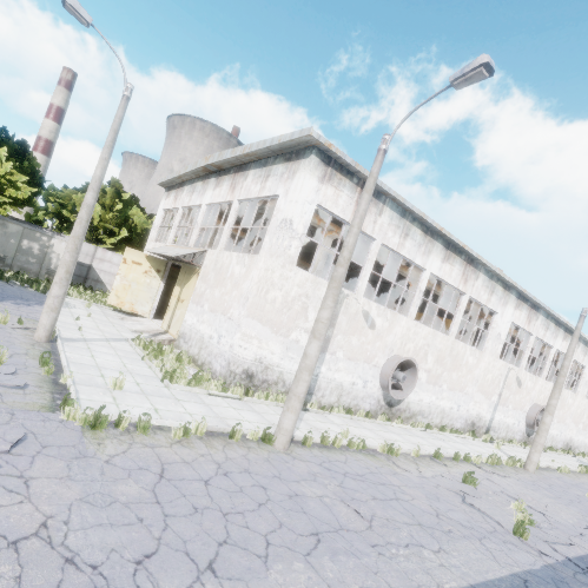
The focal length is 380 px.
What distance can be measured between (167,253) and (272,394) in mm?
9487

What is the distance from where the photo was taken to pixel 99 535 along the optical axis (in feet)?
14.9

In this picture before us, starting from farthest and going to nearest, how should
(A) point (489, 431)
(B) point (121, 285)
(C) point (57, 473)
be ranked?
(A) point (489, 431) → (B) point (121, 285) → (C) point (57, 473)

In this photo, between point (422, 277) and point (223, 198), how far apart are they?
11.1 metres

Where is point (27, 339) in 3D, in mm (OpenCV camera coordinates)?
(-8519, 1468, 11439)

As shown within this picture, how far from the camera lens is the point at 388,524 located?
7894 millimetres

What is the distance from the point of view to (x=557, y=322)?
3006 cm

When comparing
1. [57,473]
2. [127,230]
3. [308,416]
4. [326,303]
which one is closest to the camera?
[57,473]

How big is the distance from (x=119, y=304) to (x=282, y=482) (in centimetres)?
1926

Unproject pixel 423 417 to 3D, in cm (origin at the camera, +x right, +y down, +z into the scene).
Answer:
(732, 707, 2173)

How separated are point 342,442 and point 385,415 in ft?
27.4

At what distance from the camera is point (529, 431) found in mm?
30551

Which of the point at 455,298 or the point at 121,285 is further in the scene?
the point at 455,298

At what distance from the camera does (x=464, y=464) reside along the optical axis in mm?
16185

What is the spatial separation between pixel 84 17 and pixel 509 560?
18.3 metres

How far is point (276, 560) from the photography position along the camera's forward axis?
5.38 metres

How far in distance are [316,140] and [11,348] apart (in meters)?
12.1

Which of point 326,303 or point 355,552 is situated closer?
point 355,552

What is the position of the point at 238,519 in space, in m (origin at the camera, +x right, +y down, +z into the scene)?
(-0.93, 3.74, 6.06)

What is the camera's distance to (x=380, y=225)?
17262 millimetres

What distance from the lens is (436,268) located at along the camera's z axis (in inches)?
794

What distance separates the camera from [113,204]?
3036 cm

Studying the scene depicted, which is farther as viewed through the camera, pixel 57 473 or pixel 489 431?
pixel 489 431
